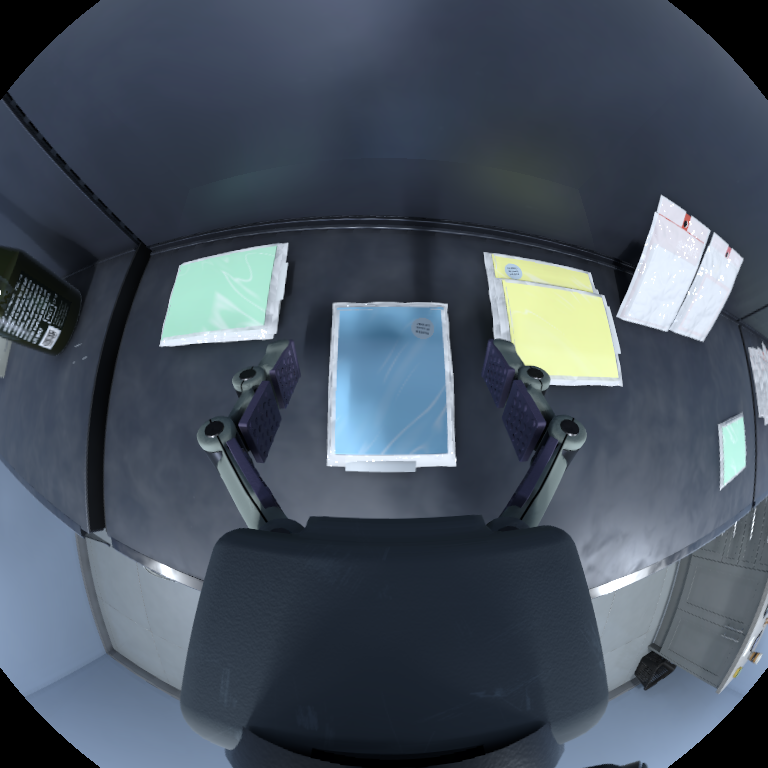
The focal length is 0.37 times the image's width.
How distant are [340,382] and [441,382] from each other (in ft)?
0.217

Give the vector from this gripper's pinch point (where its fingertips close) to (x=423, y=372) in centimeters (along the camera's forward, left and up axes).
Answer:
(4.8, -2.2, -0.3)

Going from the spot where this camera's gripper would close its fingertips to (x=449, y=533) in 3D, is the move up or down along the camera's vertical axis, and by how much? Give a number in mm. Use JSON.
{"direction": "down", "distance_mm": 41}

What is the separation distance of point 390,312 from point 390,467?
0.105 meters

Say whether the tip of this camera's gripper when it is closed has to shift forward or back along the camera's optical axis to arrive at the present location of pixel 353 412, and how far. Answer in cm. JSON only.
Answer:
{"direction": "forward", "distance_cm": 4.2}

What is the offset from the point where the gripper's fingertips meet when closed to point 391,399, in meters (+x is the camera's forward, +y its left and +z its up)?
(0.044, -0.001, -0.021)

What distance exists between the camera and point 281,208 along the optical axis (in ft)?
0.668

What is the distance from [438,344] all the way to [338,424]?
85 millimetres

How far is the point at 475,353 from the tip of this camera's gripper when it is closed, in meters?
0.085

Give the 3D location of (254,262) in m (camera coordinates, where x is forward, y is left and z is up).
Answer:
(0.200, 0.103, 0.097)

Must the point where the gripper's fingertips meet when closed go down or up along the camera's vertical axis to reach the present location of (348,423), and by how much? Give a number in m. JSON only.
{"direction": "down", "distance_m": 0.036}

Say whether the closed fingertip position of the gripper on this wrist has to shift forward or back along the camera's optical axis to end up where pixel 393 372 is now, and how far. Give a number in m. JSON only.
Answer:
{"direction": "forward", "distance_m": 0.048}

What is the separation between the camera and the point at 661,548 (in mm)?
155

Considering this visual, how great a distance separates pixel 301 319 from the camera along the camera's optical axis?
204 mm

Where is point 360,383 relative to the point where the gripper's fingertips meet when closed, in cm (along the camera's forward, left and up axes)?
(4.6, 1.9, -1.1)

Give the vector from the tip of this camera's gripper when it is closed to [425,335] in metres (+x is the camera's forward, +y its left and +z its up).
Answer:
(0.053, -0.024, 0.022)

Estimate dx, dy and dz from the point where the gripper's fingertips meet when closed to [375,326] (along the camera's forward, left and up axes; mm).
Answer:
(55, 10, 28)

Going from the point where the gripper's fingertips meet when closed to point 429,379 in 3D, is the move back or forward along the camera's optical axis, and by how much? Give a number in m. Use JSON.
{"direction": "forward", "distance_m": 0.047}

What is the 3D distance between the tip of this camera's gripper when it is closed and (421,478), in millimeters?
85

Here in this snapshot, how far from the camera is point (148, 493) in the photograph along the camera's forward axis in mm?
175
